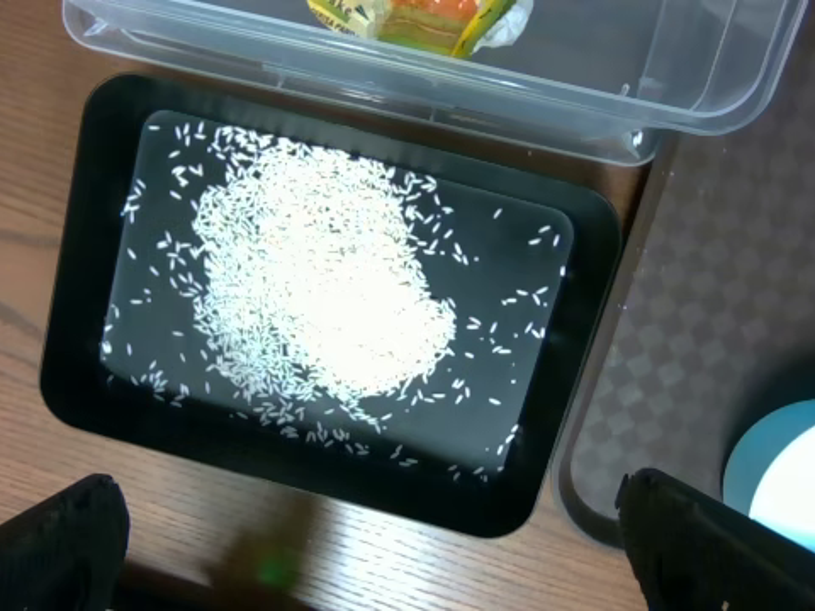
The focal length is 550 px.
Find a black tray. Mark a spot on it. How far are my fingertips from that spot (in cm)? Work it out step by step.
Where the fingertips would meet: at (361, 501), depth ≈ 9.5 cm
Black tray: at (483, 506), depth ≈ 31.2 cm
Forward = object depth - fingertip depth = 31.2 - 9.5 = 21.7 cm
Right of the fingertips ≈ 6.7 cm
Down from the fingertips ≈ 8.0 cm
Distance = √(forward² + right² + down²) = √(21.7² + 6.7² + 8.0²) = 24.1 cm
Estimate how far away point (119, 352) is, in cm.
32.6
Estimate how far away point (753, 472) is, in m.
0.288
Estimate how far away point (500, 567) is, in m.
0.333
